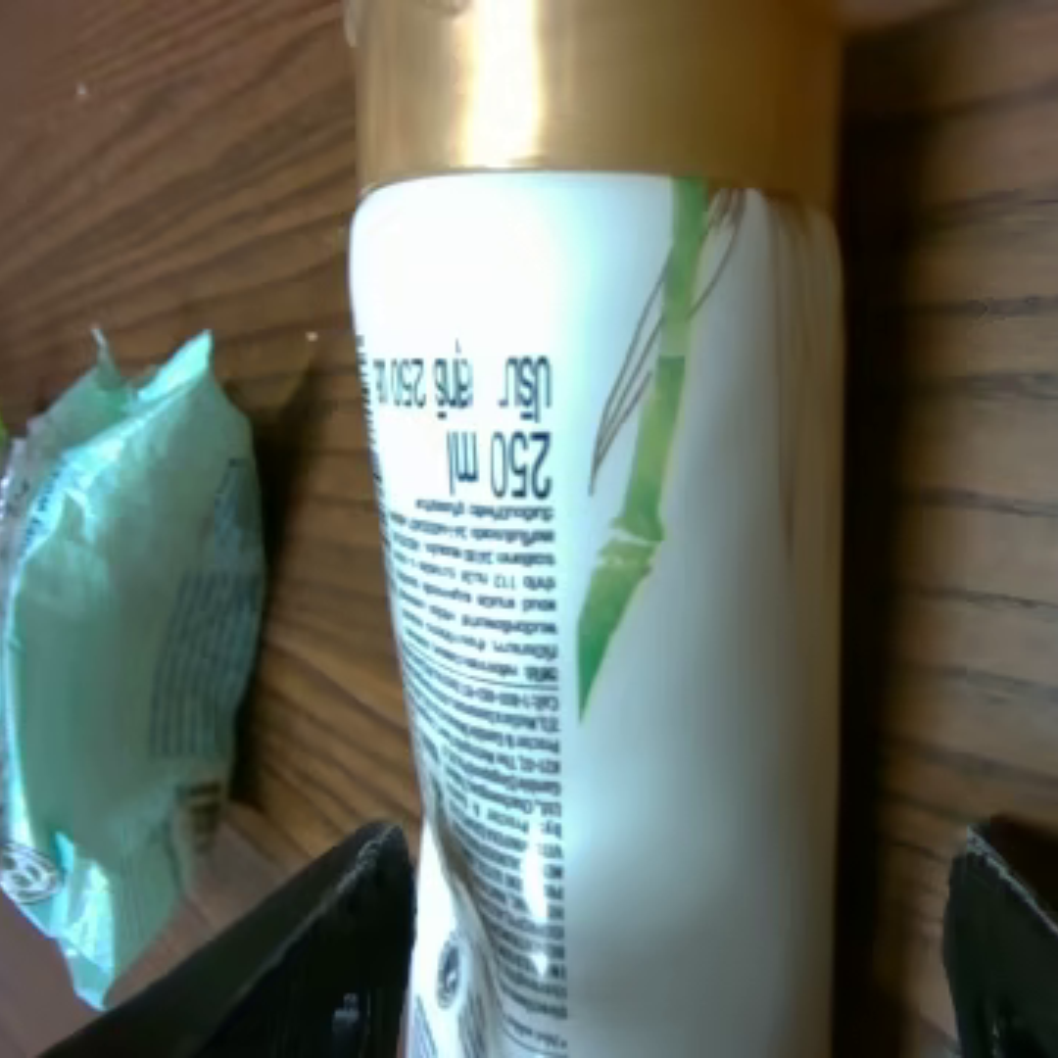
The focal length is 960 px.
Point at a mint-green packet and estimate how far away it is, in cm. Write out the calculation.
Pixel: (127, 562)
Edges: (86, 999), (143, 379)
Apparent span = √((143 − 86)² + (999 − 379)²) = 623 px
Physical span ≈ 11.1 cm
Distance from the camera = focal length × physical span / apparent span = 960 × 11.1 / 623 = 17.1 cm
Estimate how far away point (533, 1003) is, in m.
0.088
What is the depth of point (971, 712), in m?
0.098
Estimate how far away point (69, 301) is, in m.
0.278
